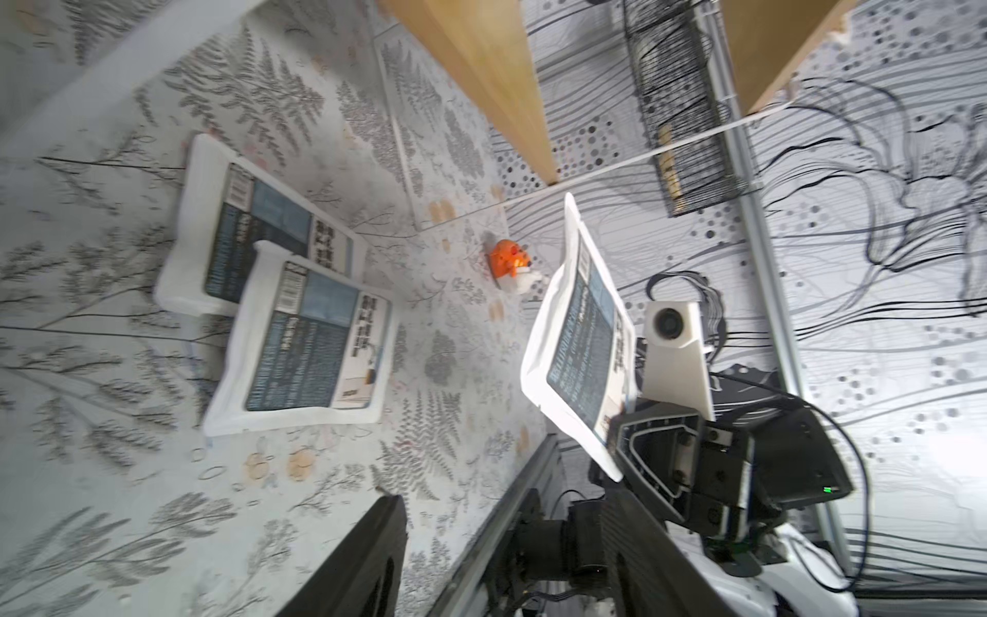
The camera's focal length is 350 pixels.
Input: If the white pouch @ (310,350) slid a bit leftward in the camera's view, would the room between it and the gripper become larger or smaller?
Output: larger
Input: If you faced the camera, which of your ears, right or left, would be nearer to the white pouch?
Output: right
